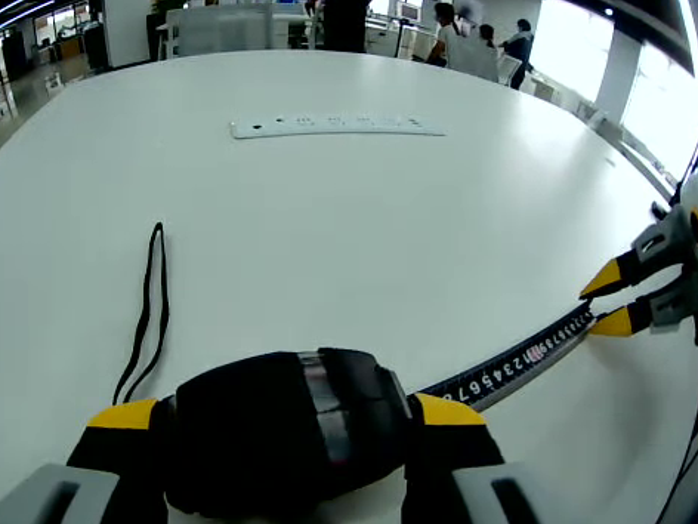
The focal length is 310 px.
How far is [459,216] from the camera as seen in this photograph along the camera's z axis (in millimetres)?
280

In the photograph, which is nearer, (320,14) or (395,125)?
(395,125)

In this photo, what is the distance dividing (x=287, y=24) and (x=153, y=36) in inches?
105.57

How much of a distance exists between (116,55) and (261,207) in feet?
17.66

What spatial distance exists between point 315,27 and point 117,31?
3.35 metres

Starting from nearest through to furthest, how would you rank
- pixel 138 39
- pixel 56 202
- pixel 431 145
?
pixel 56 202
pixel 431 145
pixel 138 39

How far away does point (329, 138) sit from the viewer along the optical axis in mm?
342

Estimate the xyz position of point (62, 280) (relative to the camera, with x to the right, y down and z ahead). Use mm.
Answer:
(-200, 13, 152)

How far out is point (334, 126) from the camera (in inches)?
14.38

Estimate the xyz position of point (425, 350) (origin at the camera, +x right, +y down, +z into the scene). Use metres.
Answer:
(0.047, 0.052, 0.179)

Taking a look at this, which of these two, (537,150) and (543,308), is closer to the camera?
(543,308)

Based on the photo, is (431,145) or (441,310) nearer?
(441,310)

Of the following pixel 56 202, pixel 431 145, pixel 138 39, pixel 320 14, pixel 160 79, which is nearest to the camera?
pixel 56 202

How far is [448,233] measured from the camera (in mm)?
260

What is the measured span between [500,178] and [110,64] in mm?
5487

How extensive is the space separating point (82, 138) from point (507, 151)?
25.51 inches

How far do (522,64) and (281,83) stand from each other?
4.10 meters

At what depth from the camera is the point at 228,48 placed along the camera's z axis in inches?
43.31

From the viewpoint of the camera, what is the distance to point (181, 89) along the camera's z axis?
429 mm

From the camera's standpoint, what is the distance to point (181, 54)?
101.8 centimetres

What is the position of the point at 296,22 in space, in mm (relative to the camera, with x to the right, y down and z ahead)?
(-411, -2378, 2419)

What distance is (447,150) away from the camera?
0.39 m

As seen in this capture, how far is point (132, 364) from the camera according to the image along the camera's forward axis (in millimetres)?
128
